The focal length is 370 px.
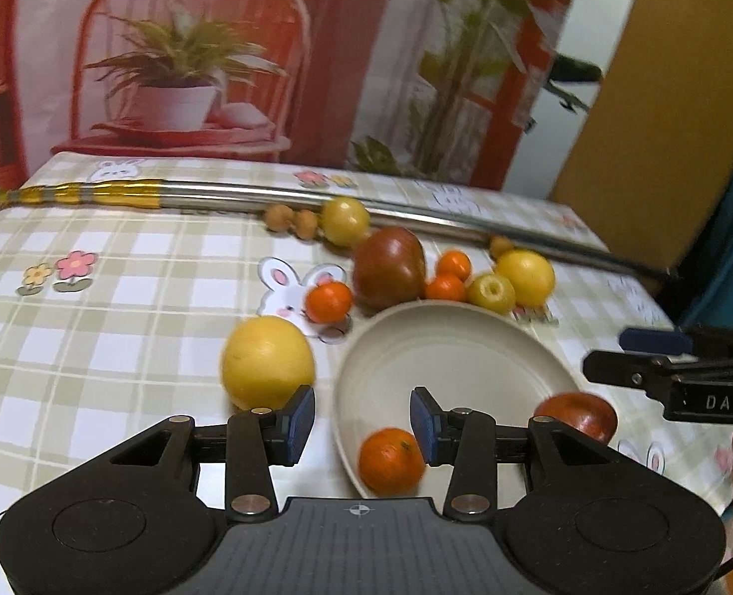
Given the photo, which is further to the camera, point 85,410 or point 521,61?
point 521,61

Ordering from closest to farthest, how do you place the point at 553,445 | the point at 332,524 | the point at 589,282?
the point at 332,524 < the point at 553,445 < the point at 589,282

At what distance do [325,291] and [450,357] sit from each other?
10.7cm

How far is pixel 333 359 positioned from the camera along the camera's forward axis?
259 mm

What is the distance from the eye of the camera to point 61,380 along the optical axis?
0.179 metres

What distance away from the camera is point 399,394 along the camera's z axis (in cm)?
24.3

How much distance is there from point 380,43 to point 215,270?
0.524 m

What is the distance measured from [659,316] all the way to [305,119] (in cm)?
69.5

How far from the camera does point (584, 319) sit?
0.381 metres

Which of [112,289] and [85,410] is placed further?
[112,289]

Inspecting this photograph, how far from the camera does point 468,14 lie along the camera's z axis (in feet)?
1.737

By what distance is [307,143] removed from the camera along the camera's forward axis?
0.664 meters

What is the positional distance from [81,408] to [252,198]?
25.3cm

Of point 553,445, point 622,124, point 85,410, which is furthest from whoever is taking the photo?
point 622,124

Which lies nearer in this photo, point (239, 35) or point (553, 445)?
point (553, 445)

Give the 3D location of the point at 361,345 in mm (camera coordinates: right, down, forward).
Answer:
(-3, 31, 243)

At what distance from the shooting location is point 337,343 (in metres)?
0.270

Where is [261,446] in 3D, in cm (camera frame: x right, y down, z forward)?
(-2.5, 3.6, 8.3)

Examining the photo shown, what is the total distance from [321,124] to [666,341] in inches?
25.22

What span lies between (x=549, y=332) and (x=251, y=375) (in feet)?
0.975

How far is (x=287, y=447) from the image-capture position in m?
0.098

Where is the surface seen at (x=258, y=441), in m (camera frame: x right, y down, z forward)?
(-0.027, 0.036, 0.085)

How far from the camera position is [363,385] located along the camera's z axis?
237 mm
